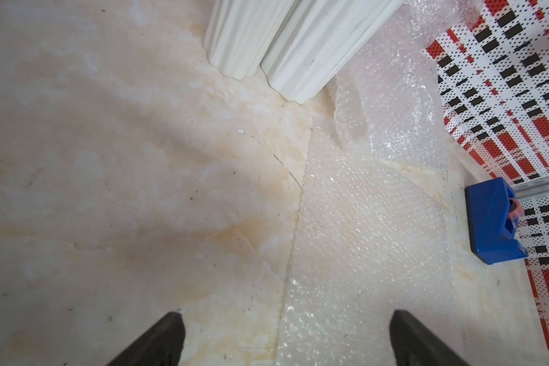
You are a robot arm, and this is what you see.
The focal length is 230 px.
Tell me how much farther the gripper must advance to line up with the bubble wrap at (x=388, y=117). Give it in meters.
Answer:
0.230m from the fingertips.
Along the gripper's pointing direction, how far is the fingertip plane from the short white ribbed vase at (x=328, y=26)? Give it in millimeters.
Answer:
About 177mm, forward only.
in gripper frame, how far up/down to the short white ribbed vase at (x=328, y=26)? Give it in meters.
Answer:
The up/down move of the end effector in its own frame that lines it up with the short white ribbed vase at (x=328, y=26) is 0.123m up.
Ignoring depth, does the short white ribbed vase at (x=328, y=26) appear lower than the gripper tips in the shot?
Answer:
No.
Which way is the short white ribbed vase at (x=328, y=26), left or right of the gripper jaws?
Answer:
For the short white ribbed vase at (x=328, y=26), it's right.
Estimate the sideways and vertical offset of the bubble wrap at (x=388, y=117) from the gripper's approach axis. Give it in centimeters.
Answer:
The sideways and vertical offset from the gripper's axis to the bubble wrap at (x=388, y=117) is 12.9cm right and 4.2cm up.
